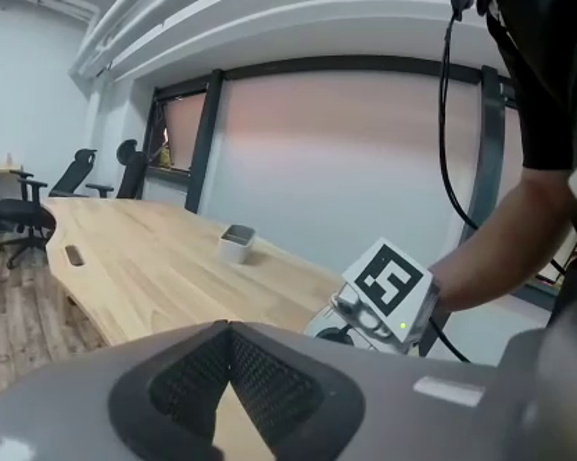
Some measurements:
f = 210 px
[request] what is distance of pixel (x=114, y=157) to the camera
Give it in meters. Digits only.
[reply] 1.61
[request] what is distance of pixel (x=337, y=220) to the camera
Give it in meters. Digits only.
[reply] 1.18
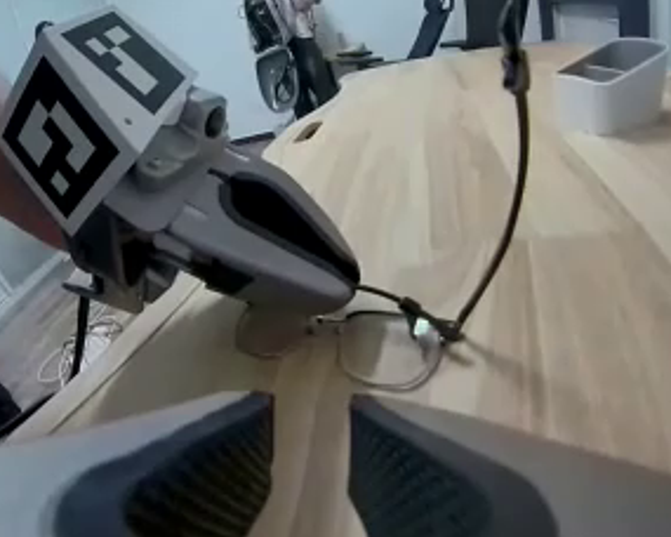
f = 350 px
[request] what is distance of pixel (x=450, y=194) to the camera
Give it in meters. Digits only.
[reply] 0.31
[request] what is distance of pixel (x=464, y=279) to the camera
Give it in meters. Digits only.
[reply] 0.22
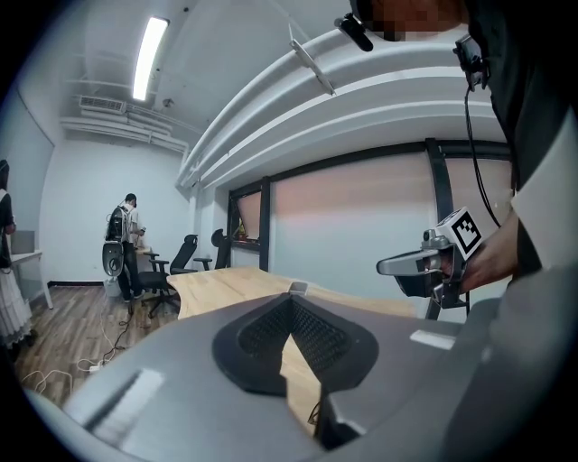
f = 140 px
[request] what is distance of pixel (x=217, y=226) to the camera
Give it in meters. Digits only.
[reply] 2.15
[request] what is distance of pixel (x=348, y=279) to the camera
Give it in meters. Digits only.
[reply] 1.10
